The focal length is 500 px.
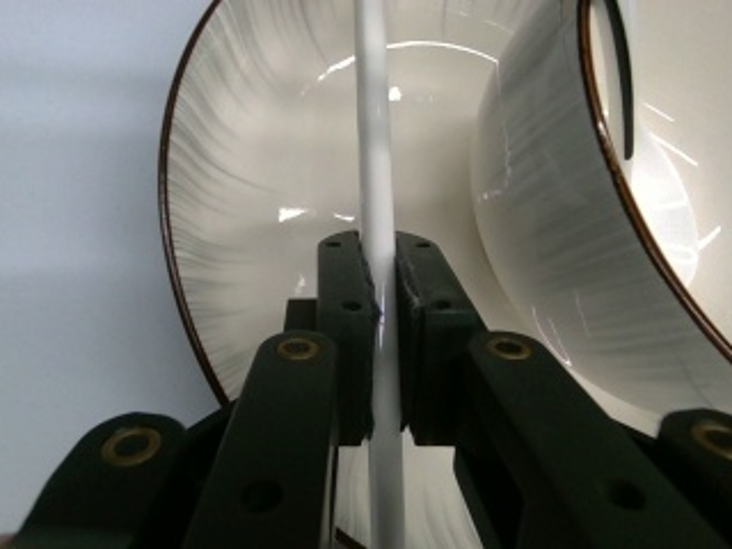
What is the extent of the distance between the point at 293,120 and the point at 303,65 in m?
0.017

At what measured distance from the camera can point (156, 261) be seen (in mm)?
119

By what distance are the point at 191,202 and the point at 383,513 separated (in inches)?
2.80

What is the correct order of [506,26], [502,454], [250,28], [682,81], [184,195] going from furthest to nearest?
[506,26] > [682,81] > [250,28] > [184,195] > [502,454]

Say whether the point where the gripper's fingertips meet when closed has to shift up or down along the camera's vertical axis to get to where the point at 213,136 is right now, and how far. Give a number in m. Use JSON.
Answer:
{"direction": "up", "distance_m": 0.027}

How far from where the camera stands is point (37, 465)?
9.9 centimetres

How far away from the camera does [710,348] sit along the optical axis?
7.7 centimetres

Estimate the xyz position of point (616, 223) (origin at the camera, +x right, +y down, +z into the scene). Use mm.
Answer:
(38, -8, 77)

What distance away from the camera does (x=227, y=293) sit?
10.8 centimetres

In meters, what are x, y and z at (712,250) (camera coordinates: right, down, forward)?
(0.098, -0.007, 0.146)

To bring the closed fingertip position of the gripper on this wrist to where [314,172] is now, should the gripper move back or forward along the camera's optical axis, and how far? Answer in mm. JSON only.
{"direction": "forward", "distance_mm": 26}

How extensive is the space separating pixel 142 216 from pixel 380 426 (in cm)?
7.8

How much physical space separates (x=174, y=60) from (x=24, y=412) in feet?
0.319

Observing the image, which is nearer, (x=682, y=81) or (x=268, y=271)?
(x=268, y=271)

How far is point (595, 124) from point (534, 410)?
4.5cm

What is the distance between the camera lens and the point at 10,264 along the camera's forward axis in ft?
0.349

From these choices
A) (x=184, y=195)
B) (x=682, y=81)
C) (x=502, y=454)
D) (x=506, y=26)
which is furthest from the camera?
(x=506, y=26)

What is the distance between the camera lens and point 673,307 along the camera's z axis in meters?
0.077

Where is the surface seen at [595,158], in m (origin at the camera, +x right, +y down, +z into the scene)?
(0.035, -0.018, 0.078)

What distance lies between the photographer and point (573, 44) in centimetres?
8.3

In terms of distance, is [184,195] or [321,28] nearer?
[184,195]

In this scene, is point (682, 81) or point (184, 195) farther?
point (682, 81)

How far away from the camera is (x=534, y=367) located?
70mm

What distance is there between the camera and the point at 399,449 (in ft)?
0.303

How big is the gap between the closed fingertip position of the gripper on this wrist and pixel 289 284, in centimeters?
2.5

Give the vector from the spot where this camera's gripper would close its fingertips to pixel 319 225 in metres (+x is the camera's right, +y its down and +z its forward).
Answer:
(-0.012, -0.008, 0.023)
